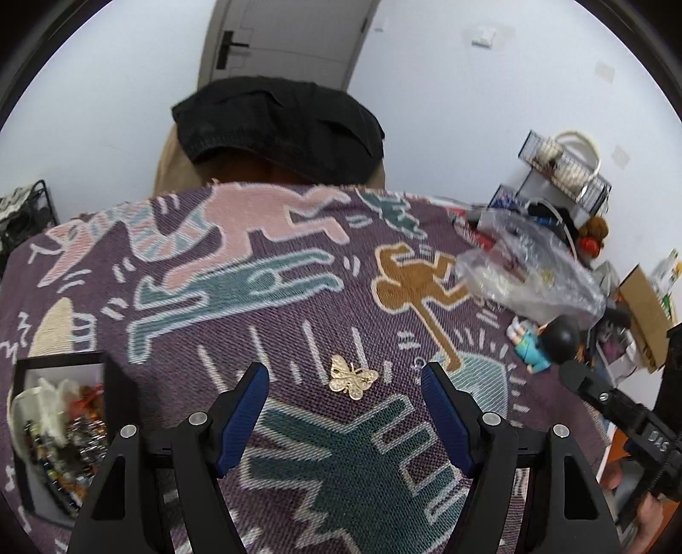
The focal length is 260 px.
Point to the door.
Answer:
(290,33)

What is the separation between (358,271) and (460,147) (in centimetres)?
84.7

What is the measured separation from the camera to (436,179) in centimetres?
94.8

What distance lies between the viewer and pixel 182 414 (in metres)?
0.151

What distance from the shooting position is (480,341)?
284 millimetres

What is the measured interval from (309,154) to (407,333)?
1.350 feet

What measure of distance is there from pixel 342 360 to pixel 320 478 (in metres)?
0.101

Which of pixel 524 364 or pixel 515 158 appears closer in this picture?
pixel 524 364

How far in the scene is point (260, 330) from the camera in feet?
0.715

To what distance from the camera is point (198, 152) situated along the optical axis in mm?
351

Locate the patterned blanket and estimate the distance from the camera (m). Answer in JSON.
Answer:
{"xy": [273, 323], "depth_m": 0.226}

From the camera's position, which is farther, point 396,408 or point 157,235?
point 157,235

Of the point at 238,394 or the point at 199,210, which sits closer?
the point at 238,394

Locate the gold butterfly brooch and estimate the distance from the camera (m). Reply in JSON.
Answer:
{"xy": [353, 376], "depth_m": 0.214}

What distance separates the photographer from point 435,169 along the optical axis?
0.935 metres

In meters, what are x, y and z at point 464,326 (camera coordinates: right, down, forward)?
(0.147, 0.036, 0.294)

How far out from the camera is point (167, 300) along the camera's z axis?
0.206 metres

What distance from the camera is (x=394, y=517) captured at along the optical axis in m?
0.139

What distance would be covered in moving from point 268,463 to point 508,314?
363mm

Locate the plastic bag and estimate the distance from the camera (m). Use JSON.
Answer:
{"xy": [532, 272], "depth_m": 0.289}

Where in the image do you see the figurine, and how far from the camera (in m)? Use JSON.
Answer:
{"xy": [545, 345], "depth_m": 0.247}

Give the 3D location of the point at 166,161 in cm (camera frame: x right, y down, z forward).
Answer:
(-33.3, -25.5, 36.3)
